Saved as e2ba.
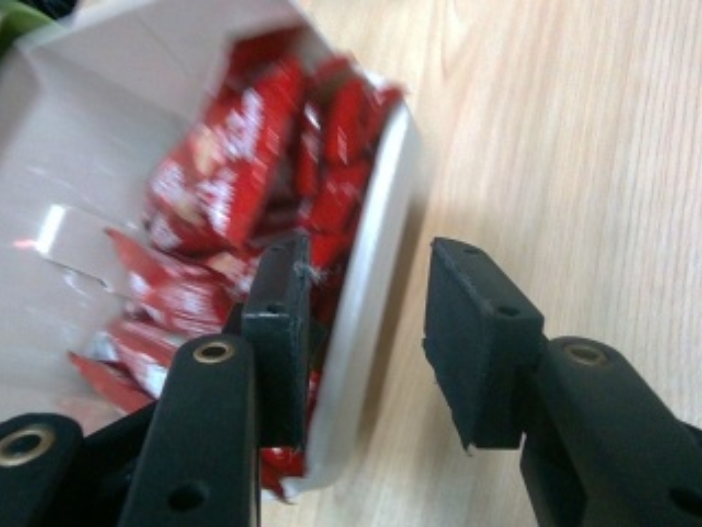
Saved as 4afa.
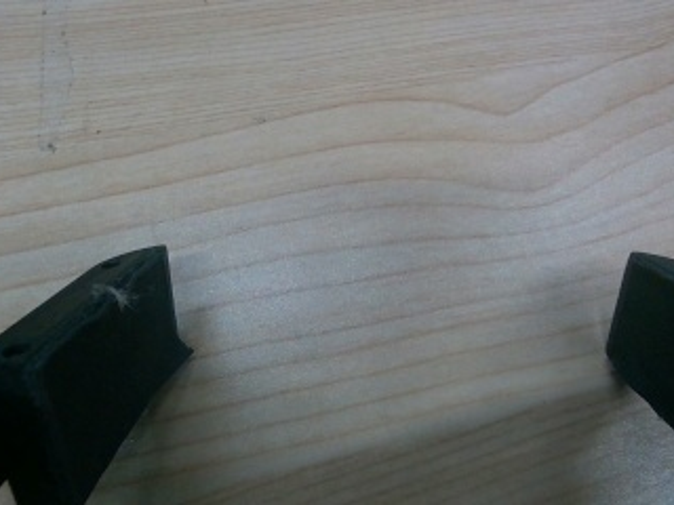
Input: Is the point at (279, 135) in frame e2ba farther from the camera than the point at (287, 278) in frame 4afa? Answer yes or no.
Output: yes
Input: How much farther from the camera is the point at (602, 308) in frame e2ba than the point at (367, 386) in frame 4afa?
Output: 0.058 m
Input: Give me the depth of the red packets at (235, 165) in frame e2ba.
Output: 0.140 m
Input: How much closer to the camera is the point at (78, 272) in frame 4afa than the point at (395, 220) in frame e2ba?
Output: 0.045 m
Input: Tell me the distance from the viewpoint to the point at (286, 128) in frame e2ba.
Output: 0.135 m
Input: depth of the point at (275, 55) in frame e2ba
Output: 0.141 m
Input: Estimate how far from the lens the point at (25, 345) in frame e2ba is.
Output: 0.196 m
